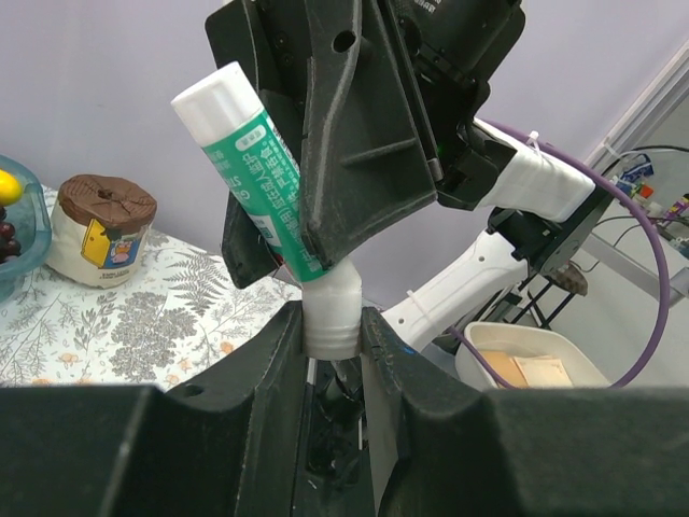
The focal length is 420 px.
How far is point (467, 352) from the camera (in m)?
0.76
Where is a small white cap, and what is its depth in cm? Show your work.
Location: (221, 102)
Opposite edges: (186, 125), (250, 85)
Apparent size = sqrt((250 - 186)**2 + (125 - 85)**2) = 75 px
Actual size ~ 1.9 cm
Distance from the camera = focal length * actual size / apparent size = 420 * 1.9 / 75 = 10.6 cm
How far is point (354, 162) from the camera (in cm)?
13.4
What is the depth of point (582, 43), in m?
0.59
